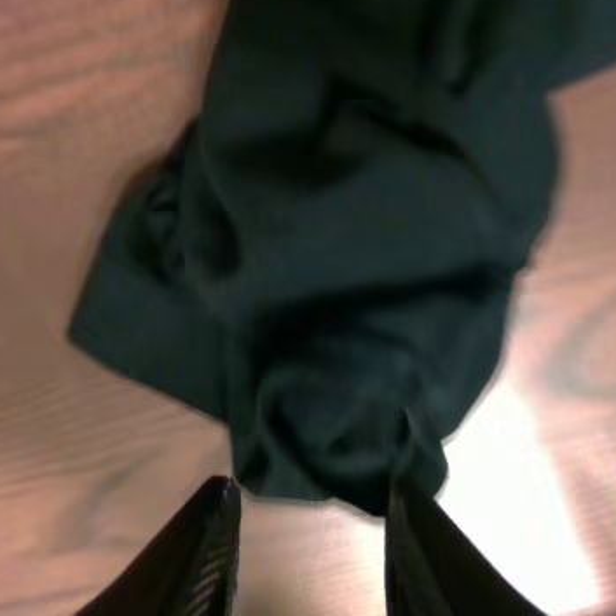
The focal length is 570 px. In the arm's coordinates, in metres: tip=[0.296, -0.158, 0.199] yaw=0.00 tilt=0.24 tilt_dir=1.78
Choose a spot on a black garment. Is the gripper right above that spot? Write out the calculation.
Black garment: pixel (314, 255)
Spot straight below the gripper: (318, 292)
Error right in the picture ≈ -0.002 m
Error up in the picture ≈ 0.017 m
Picture right, in the arm's axes = (cos(yaw), sin(yaw)) = (cos(0.00), sin(0.00)) = (1.000, 0.000)
Picture up, in the arm's axes = (-sin(yaw), cos(yaw)) = (0.000, 1.000)
Move = error right · picture right + error up · picture up = -0.002 · (1.000, 0.000) + 0.017 · (0.000, 1.000) = (-0.002, 0.017) m
Target = tip + move = (0.296, -0.158) + (-0.002, 0.017) = (0.294, -0.141) m
Distance to move = √((-0.002)² + 0.017²) = 0.017 m
Lined up (within 0.02 m)? 0.017 < 0.02, so yes
